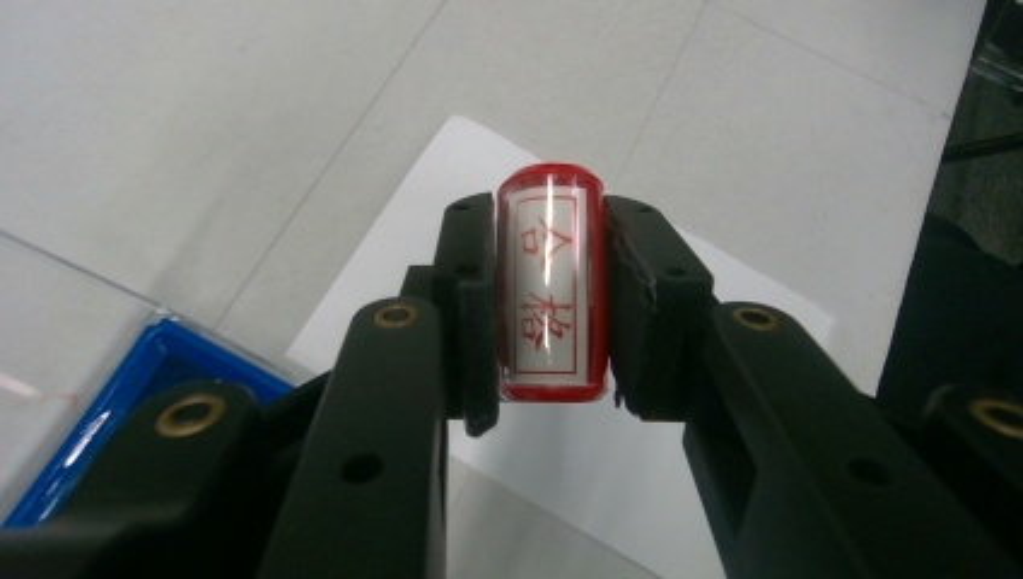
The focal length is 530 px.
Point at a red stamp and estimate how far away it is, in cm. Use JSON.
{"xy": [551, 283], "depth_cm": 10.2}
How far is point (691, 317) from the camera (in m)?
0.08
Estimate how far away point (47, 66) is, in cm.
18.5
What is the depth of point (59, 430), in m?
0.15
